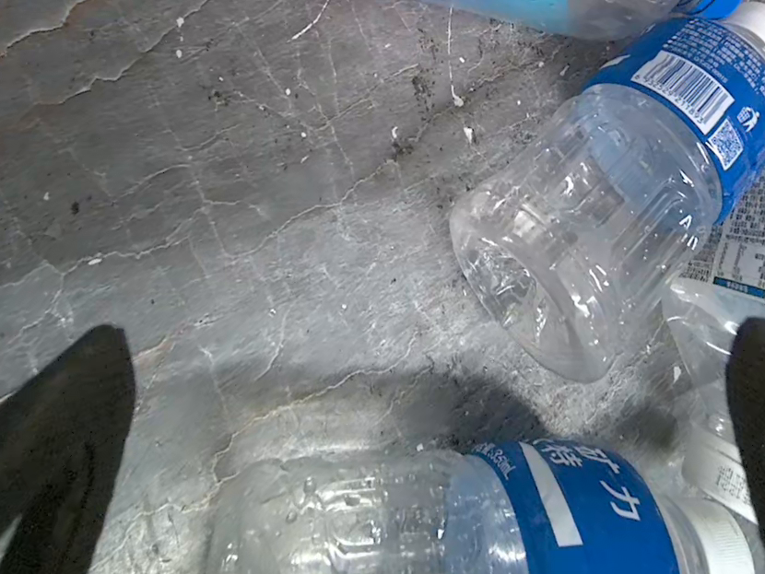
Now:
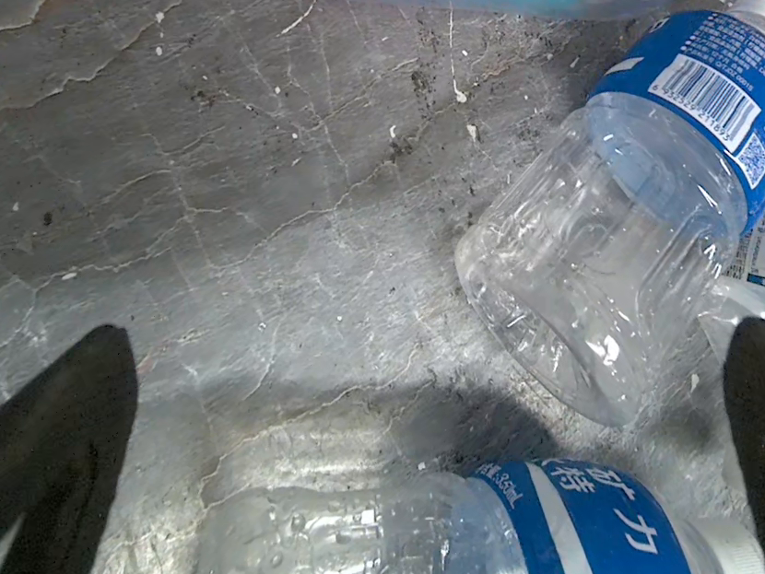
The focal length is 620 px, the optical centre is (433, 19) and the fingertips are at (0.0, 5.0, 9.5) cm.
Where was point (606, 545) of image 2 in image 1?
[593, 512]
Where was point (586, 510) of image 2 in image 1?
[575, 482]
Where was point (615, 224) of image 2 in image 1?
[599, 211]
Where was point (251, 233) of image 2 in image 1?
[262, 225]
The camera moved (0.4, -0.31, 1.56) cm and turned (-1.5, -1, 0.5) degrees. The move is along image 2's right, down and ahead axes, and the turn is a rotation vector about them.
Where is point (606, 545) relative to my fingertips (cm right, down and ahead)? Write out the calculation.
Match in image 1: (593, 512)
Lens distortion: small
Without the rotation = (593, 512) rotated by (1.5, 1, -0.5) degrees = (605, 487)
Parallax in y = 487 − 545 = -58 px
Pixels from centre = 487 − 19 = 468 px
Depth = (focal length × move down − pixels from centre × move ahead) / parallax = (620 × (-0.31) − 468 × 1.56) / (-58) = (-192.2 − 730.08) / (-58) = -922.28 / (-58) = 15.9 cm
Right of the camera ≈ 4.5 cm
Down from the camera ≈ 12.7 cm
From the fingertips = (right, down, depth) − fingertips = (4.5, 12.7, 15.9) − (0.0, 5.0, 9.5) = (4.5, 7.7, 6.4) cm
If I closed now, would that point be between the fingertips? no
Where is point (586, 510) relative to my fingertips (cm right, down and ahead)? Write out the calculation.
Match in image 1: (575, 482)
Lens distortion: small
Without the rotation = (575, 482) rotated by (1.5, 1, -0.5) degrees = (588, 458)
Parallax in y = 458 − 510 = -52 px
Pixels from centre = 458 − 19 = 439 px
Depth = (focal length × move down − pixels from centre × move ahead) / parallax = (620 × (-0.31) − 439 × 1.56) / (-52) = (-192.2 − 684.84) / (-52) = -877.04 / (-52) = 16.9 cm
Right of the camera ≈ 4.2 cm
Down from the camera ≈ 12.6 cm
From the fingertips = (right, down, depth) − fingertips = (4.2, 12.6, 16.9) − (0.0, 5.0, 9.5) = (4.2, 7.6, 7.4) cm
If I closed now, would that point be between the fingertips? no
